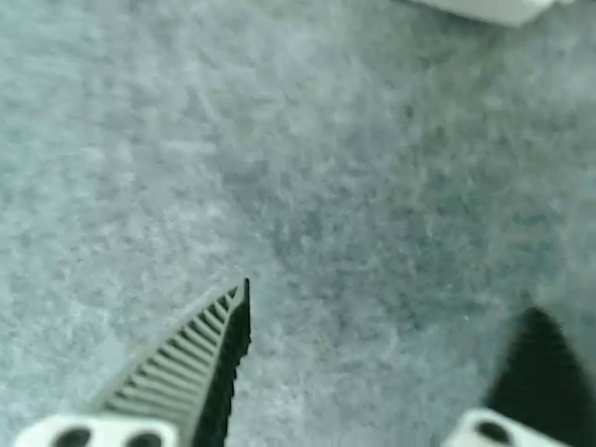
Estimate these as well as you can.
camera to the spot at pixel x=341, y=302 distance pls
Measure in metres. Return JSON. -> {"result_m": 0.136}
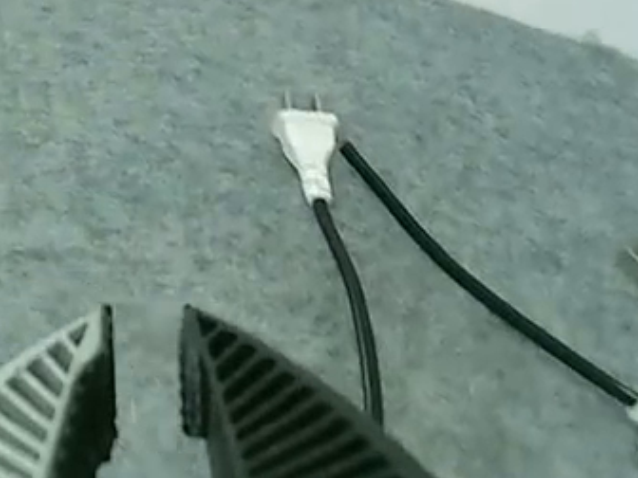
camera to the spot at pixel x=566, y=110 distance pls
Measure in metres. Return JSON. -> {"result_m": 0.409}
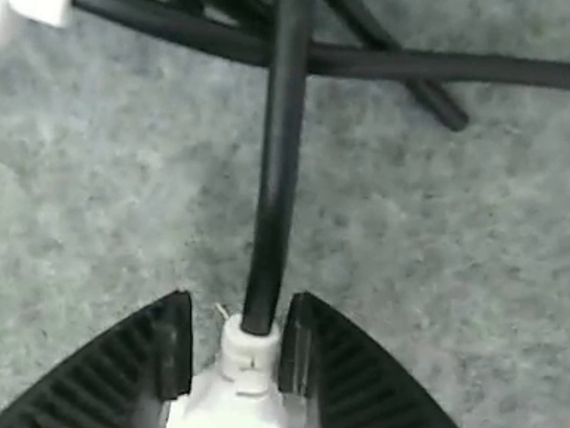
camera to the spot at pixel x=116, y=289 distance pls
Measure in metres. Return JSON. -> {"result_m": 0.127}
